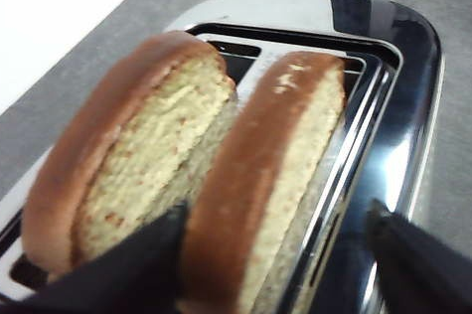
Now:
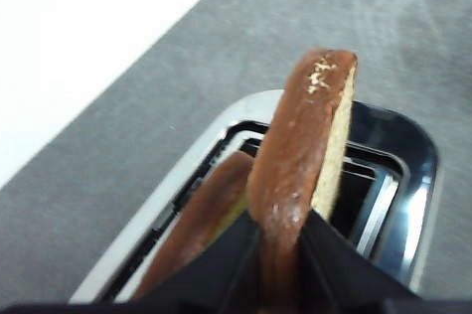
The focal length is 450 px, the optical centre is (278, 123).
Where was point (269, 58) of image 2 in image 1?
hidden
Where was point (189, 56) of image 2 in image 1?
[162, 10]
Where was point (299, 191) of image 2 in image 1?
moved
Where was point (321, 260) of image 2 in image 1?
on the gripper
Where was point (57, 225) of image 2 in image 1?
hidden
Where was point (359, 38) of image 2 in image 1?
out of view
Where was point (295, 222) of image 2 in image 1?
moved
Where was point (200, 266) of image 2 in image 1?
on the gripper
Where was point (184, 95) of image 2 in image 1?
hidden
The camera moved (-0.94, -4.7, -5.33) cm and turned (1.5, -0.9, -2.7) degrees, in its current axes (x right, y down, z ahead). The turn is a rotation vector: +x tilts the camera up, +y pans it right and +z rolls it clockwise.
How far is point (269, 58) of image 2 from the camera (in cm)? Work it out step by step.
In image 1: hidden, so can't triangulate
Depth ≈ 66.5 cm
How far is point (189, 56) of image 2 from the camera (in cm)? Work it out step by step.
In image 1: (162, 10)
Lens distortion: small
With the camera's turn undone = (162, 10) rotated by (-1.5, 0.9, 2.7) degrees = (175, 18)
Disparity in y = 18 - 56 = -38 px
Pixels from centre = 18 - 123 = -105 px
Depth = (focal length * move down - pixels from centre * move ahead) / disparity = (450 * (-4.7) - (-105) * (-5.33)) / (-38) = (-2115 - 559.65) / (-38) = -2674.65 / (-38) = 70.4 cm
